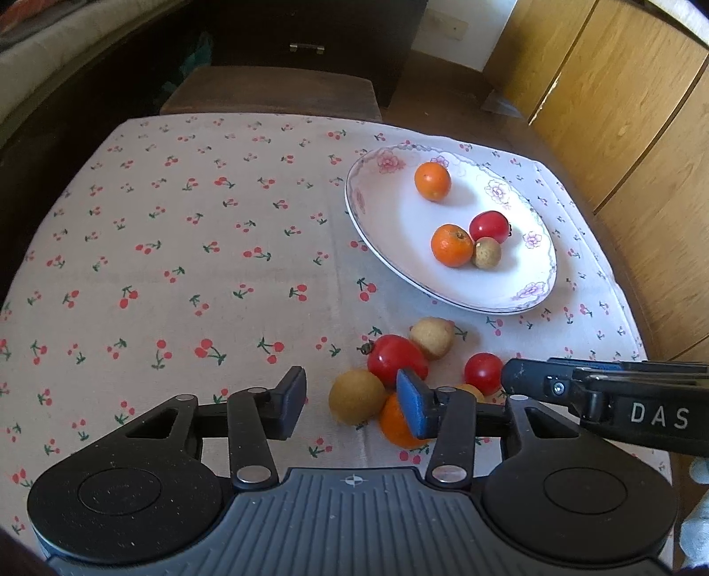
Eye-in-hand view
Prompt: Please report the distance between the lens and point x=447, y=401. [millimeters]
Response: ~104 mm.

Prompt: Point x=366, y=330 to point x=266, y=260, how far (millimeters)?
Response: ~83 mm.

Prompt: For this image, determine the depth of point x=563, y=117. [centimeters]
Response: ~72.6 cm.

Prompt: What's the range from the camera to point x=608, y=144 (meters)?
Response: ~0.588 m.

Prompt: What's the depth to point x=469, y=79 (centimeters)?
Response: ~111.2 cm.

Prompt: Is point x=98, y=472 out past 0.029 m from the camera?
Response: Yes.

